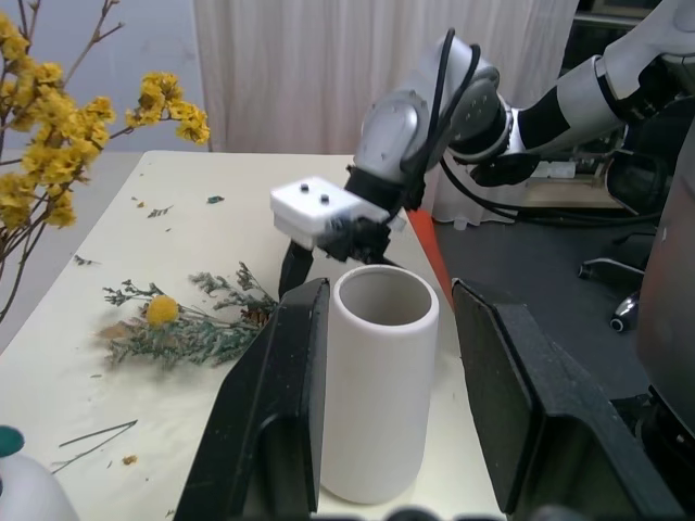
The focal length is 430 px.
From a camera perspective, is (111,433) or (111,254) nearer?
(111,433)

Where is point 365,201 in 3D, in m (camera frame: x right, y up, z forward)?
(0.012, 0.046, 0.314)

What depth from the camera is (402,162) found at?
320 millimetres

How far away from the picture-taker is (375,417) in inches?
8.84

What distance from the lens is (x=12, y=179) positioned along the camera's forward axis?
0.17 metres

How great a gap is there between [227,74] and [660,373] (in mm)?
1401

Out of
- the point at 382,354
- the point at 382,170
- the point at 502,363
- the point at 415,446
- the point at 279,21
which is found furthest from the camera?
the point at 279,21

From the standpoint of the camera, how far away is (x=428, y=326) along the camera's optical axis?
207 millimetres

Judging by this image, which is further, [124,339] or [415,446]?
[124,339]

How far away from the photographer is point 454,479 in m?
0.28

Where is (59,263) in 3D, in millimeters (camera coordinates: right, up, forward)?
(-308, 0, 445)

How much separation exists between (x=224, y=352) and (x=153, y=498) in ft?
0.39

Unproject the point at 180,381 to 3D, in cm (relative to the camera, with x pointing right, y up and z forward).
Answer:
(-13.2, -9.3, 33.2)

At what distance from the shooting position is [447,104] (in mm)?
311

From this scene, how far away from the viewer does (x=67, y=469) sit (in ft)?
0.88

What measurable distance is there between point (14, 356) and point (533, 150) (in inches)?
19.26

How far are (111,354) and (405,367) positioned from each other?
265 mm

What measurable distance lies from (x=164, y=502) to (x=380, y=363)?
0.555 feet

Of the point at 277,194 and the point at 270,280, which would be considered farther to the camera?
the point at 270,280

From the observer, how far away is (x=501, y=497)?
73 millimetres

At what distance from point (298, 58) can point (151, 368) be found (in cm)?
127.6

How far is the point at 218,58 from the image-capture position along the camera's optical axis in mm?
1325

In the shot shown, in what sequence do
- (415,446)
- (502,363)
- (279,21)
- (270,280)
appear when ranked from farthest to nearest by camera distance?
1. (279,21)
2. (270,280)
3. (415,446)
4. (502,363)
